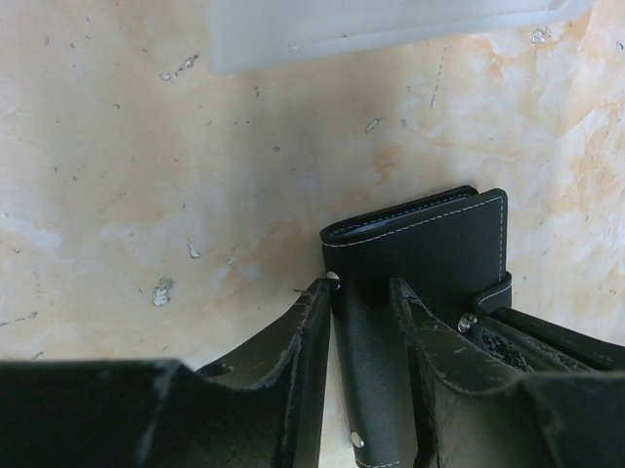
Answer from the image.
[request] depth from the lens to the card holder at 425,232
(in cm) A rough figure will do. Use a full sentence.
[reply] The camera sees the card holder at 425,232 at a depth of 15 centimeters.
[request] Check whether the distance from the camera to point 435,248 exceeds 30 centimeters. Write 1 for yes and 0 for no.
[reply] 0
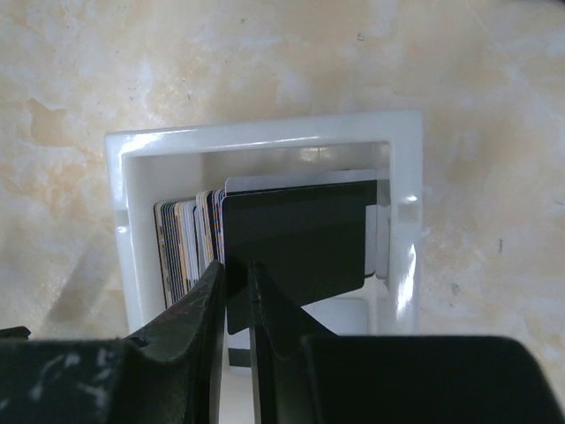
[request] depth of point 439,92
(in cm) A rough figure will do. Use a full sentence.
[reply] The camera sees point 439,92 at a depth of 20 centimeters.
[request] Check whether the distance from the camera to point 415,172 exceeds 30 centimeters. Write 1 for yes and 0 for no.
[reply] 0
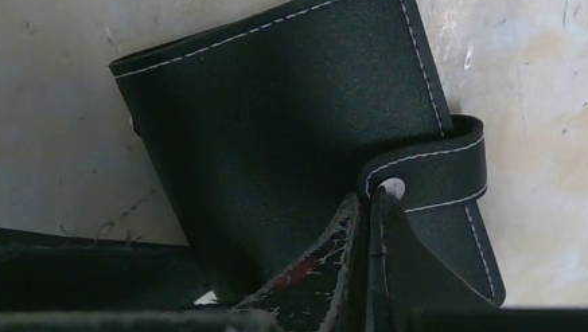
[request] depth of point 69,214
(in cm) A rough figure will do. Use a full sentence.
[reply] The camera sees point 69,214 at a depth of 17 centimeters.
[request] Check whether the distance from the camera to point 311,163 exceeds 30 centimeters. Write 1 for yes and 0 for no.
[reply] 0
